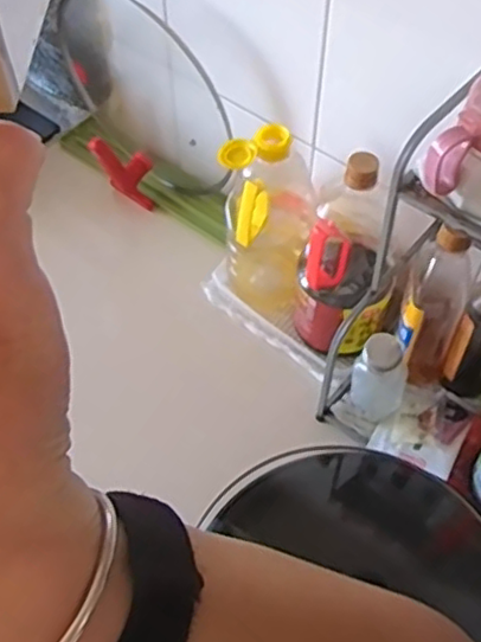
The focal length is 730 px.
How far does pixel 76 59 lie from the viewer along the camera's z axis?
109.4 cm

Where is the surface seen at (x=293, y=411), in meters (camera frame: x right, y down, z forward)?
(0.068, 0.116, 0.938)

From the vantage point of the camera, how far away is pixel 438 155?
58.3 centimetres

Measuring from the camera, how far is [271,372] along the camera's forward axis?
3.206ft

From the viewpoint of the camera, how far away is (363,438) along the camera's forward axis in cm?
88.3

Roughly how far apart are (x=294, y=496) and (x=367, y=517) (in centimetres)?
9.0

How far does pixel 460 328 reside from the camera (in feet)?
2.712

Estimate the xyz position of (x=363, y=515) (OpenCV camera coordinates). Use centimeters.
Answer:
(14.6, 23.2, 87.2)

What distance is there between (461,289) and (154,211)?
53.3cm

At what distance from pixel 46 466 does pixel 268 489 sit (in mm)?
701

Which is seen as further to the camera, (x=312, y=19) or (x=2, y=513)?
(x=312, y=19)

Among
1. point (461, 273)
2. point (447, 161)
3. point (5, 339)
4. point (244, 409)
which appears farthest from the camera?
point (244, 409)

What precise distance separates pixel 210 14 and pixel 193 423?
0.551 meters

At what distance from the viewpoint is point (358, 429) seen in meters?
0.888

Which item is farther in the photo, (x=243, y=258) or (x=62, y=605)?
(x=243, y=258)

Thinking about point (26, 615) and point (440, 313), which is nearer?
point (26, 615)

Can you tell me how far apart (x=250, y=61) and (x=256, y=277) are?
0.292m

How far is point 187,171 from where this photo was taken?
1146mm

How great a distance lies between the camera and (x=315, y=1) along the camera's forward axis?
30.79 inches

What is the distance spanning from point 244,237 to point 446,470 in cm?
36.5

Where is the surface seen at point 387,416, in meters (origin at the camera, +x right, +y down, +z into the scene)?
(0.180, 0.116, 0.890)

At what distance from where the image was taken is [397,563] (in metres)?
0.849

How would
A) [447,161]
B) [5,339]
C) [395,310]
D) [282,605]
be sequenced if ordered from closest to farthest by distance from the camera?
[5,339], [282,605], [447,161], [395,310]
